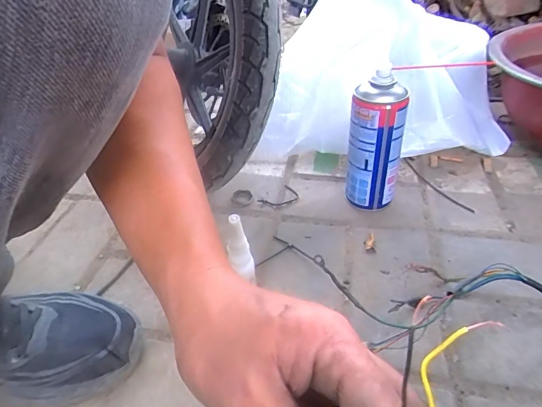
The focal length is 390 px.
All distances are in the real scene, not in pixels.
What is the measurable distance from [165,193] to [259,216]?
1.013 feet

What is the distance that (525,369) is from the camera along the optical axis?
13.21 inches

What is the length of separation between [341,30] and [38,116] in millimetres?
639

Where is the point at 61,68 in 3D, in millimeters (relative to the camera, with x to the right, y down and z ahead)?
(-73, -47, 137)

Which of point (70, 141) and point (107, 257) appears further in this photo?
point (107, 257)

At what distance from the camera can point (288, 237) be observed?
0.502m

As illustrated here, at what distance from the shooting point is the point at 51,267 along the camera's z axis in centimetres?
48.7

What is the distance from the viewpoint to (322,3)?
2.431 feet

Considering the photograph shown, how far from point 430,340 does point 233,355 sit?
28.5cm

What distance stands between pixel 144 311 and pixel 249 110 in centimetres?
24.5

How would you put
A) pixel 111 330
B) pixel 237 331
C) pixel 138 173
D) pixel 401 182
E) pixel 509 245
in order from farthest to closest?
pixel 401 182 → pixel 509 245 → pixel 111 330 → pixel 138 173 → pixel 237 331

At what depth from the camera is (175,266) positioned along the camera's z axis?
20.8 centimetres

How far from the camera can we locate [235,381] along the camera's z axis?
159 millimetres

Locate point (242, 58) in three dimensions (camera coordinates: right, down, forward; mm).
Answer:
(-30, -152, 413)

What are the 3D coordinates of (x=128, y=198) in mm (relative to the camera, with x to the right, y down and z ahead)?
(-89, -3, 247)

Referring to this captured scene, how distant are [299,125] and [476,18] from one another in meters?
0.900

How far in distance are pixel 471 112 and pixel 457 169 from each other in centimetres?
10.2

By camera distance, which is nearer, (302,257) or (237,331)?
(237,331)

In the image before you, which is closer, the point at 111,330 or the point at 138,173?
the point at 138,173

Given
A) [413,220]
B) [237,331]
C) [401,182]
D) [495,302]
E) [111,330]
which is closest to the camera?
[237,331]

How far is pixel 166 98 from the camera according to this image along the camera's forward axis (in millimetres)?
294

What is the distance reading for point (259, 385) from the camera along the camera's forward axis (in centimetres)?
15.9

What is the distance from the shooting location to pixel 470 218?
1.657 feet
